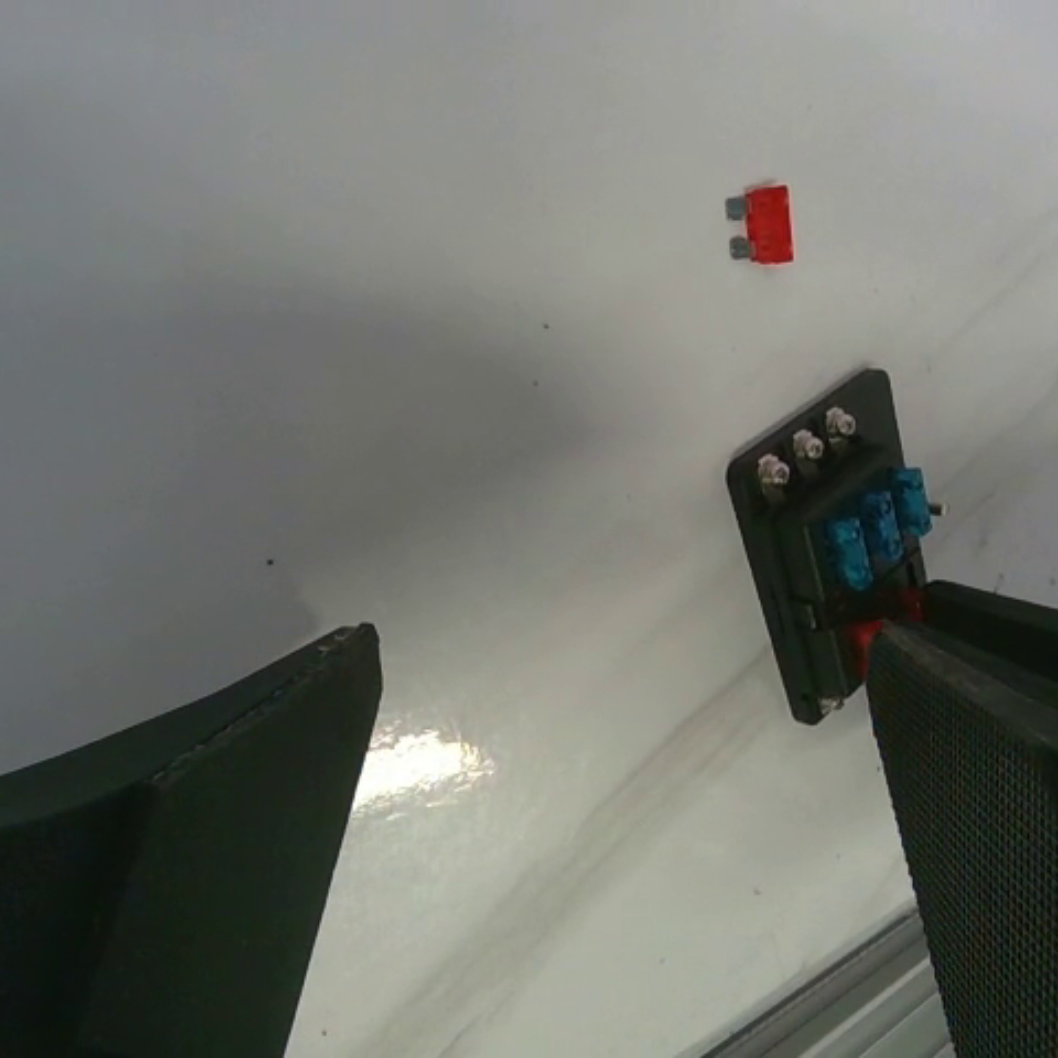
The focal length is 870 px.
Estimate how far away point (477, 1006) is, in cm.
19.1
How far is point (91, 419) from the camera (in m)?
0.13
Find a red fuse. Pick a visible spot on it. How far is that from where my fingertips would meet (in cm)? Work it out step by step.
Where the fingertips would meet: at (585, 636), depth ≈ 15.0 cm
Red fuse: at (765, 214), depth ≈ 21.5 cm
Forward = object depth - fingertip depth = 21.5 - 15.0 = 6.5 cm
Right of the fingertips ≈ 4.2 cm
Down from the fingertips ≈ -9.7 cm
Total distance = sqrt(forward^2 + right^2 + down^2) = sqrt(6.5^2 + 4.2^2 + (-9.7)^2) = 12.4 cm
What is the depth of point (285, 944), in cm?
11.6
